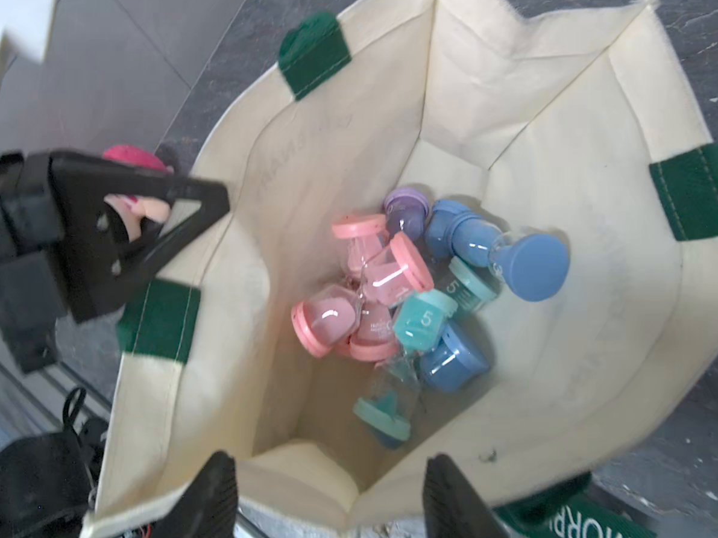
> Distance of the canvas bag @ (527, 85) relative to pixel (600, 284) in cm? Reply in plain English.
roughly 11.6 centimeters
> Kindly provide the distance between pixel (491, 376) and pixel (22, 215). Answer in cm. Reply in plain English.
My estimate is 28.8 centimeters.
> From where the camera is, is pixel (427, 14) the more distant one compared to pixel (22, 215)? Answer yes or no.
Yes
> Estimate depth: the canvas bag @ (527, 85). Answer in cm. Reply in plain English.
It's roughly 23.6 centimeters from the lens.
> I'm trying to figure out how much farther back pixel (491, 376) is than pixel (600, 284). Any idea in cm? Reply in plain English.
5.8 centimeters, approximately.
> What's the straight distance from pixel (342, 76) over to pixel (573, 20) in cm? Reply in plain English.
11.8 centimeters or so.
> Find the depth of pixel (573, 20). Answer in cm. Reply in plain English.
Close to 19.3 centimeters.
